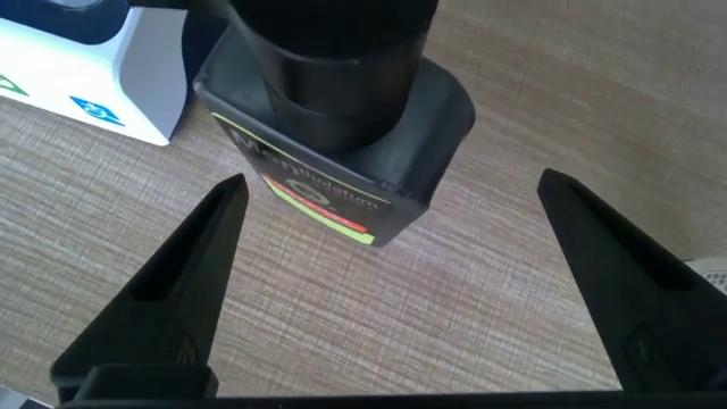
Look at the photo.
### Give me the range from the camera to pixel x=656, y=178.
Pixel x=656, y=178 sits about 0.208 meters away.

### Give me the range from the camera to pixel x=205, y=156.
Pixel x=205, y=156 sits about 0.188 meters away.

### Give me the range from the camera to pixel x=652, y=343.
Pixel x=652, y=343 sits about 0.076 meters away.

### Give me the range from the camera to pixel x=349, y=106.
Pixel x=349, y=106 sits about 0.071 meters away.

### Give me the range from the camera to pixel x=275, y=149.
Pixel x=275, y=149 sits about 0.096 meters away.

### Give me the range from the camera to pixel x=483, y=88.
Pixel x=483, y=88 sits about 0.211 meters away.

